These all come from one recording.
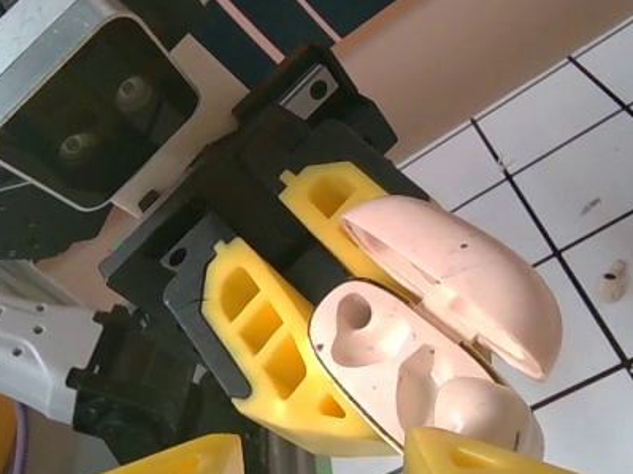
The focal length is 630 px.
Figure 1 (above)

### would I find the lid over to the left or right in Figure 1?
Right.

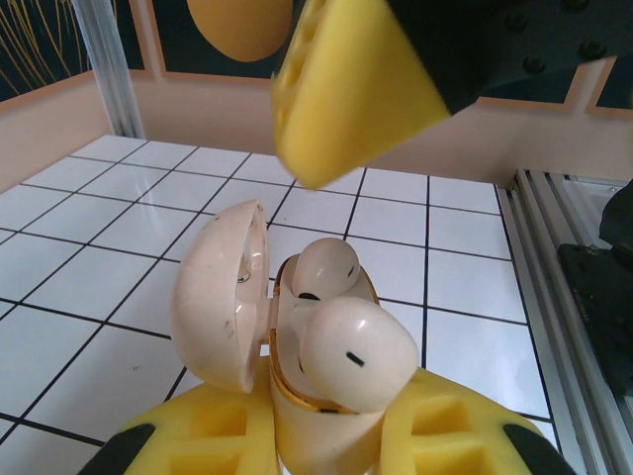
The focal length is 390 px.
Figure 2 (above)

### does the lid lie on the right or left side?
Left.

